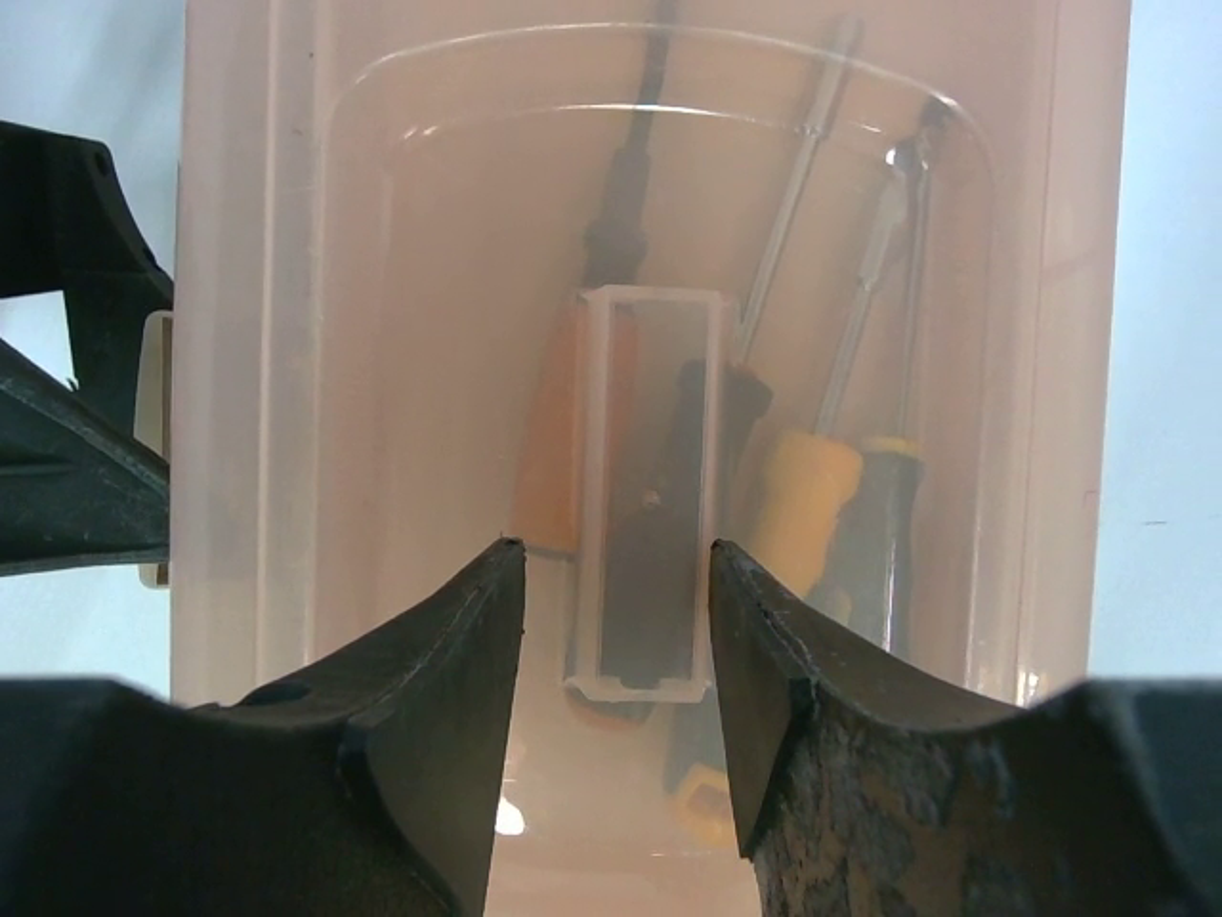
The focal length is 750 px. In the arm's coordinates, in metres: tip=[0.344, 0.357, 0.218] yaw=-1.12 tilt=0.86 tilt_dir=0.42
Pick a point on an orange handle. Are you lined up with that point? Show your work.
Orange handle: pixel (545, 459)
Where the gripper would land, going straight down: (612, 550)
Error right in the picture ≈ -0.016 m
Error up in the picture ≈ 0.020 m
Picture right, in the arm's axes = (cos(yaw), sin(yaw)) = (cos(-1.12), sin(-1.12)) = (0.436, -0.900)
Picture up, in the arm's axes = (-sin(yaw), cos(yaw)) = (0.900, 0.436)
Move = error right · picture right + error up · picture up = -0.016 · (0.436, -0.900) + 0.020 · (0.900, 0.436) = (0.011, 0.023) m
New position = tip + move = (0.344, 0.357) + (0.011, 0.023) = (0.355, 0.380) m
Length of the move = √(0.011² + 0.023²) = 0.025 m
Lined up (within 0.02 m)? 0.025 ≥ 0.02, so no
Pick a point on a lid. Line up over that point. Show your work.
Lid: pixel (382, 287)
Where the gripper would land, going straight down: (612, 550)
Error right in the picture ≈ -0.055 m
Error up in the picture ≈ 0.062 m
Picture right, in the arm's axes = (cos(yaw), sin(yaw)) = (cos(-1.12), sin(-1.12)) = (0.436, -0.900)
Picture up, in the arm's axes = (-sin(yaw), cos(yaw)) = (0.900, 0.436)
Move = error right · picture right + error up · picture up = -0.055 · (0.436, -0.900) + 0.062 · (0.900, 0.436) = (0.032, 0.077) m
New position = tip + move = (0.344, 0.357) + (0.032, 0.077) = (0.376, 0.434) m
Length of the move = √(0.032² + 0.077²) = 0.083 m
Lined up to begin with (within 0.02 m)? 0.083 ≥ 0.02, so no
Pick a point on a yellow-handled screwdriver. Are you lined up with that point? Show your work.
Yellow-handled screwdriver: pixel (802, 505)
Where the gripper would land, going straight down: (612, 550)
Error right in the picture ≈ 0.050 m
Error up in the picture ≈ 0.008 m
Picture right, in the arm's axes = (cos(yaw), sin(yaw)) = (cos(-1.12), sin(-1.12)) = (0.436, -0.900)
Picture up, in the arm's axes = (-sin(yaw), cos(yaw)) = (0.900, 0.436)
Move = error right · picture right + error up · picture up = 0.050 · (0.436, -0.900) + 0.008 · (0.900, 0.436) = (0.029, -0.042) m
New position = tip + move = (0.344, 0.357) + (0.029, -0.042) = (0.373, 0.315) m
Length of the move = √(0.029² + (-0.042)²) = 0.051 m
Lined up (within 0.02 m)? 0.051 ≥ 0.02, so no
